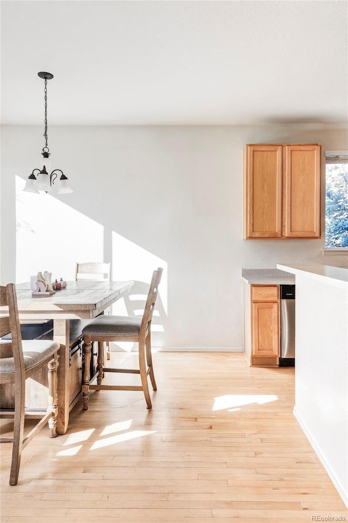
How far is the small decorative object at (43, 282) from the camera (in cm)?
250.8
